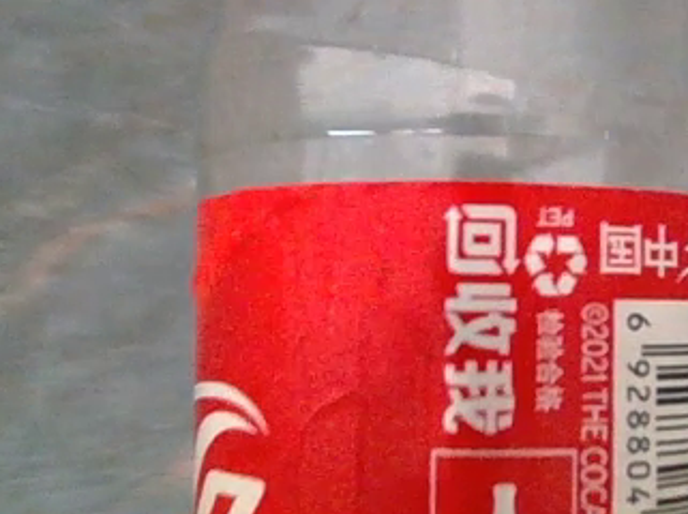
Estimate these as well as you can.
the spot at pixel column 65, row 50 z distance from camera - 38.4 centimeters.
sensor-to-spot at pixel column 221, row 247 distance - 7.4 centimeters.
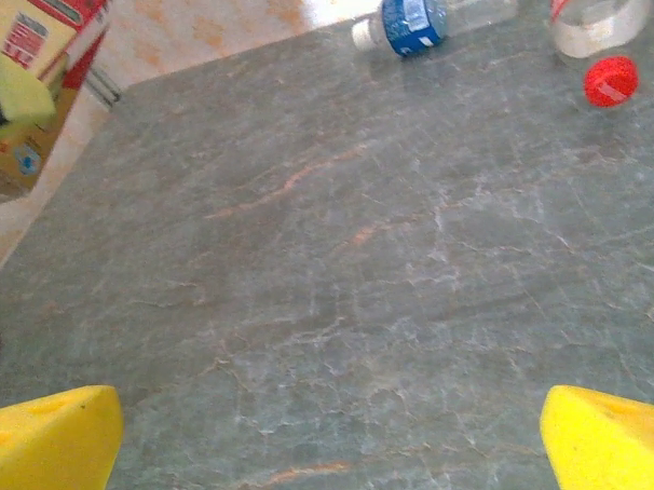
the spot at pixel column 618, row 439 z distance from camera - 6.9 centimeters.
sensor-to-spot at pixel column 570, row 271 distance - 25.5 centimeters.
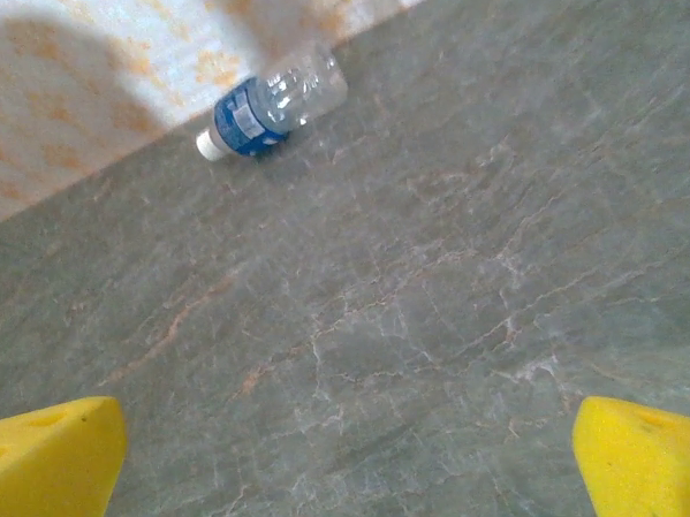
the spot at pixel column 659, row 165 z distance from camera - 26.6 centimeters.
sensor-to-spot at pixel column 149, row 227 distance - 50.4 centimeters.
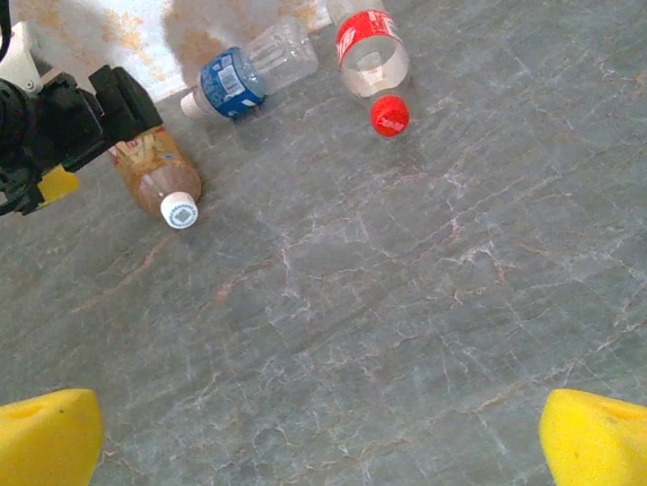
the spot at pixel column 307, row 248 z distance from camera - 36.2 centimeters.
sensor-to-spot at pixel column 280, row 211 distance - 39.8 centimeters.
